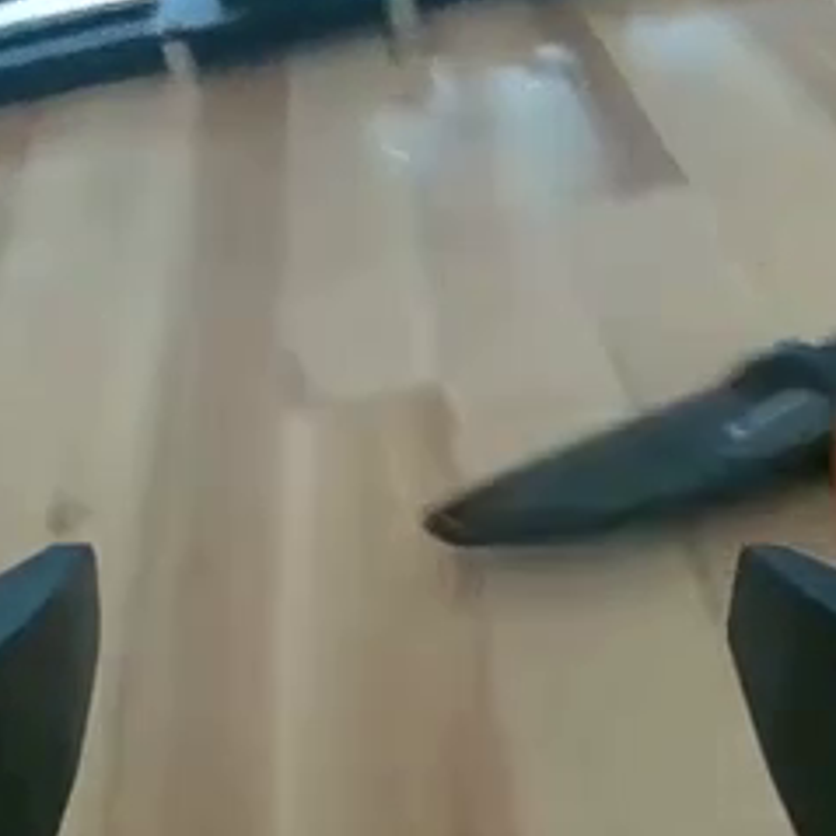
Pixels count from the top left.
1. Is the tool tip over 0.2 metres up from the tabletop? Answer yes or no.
no
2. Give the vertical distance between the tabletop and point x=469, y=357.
0.000 metres
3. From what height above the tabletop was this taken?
0.178 metres
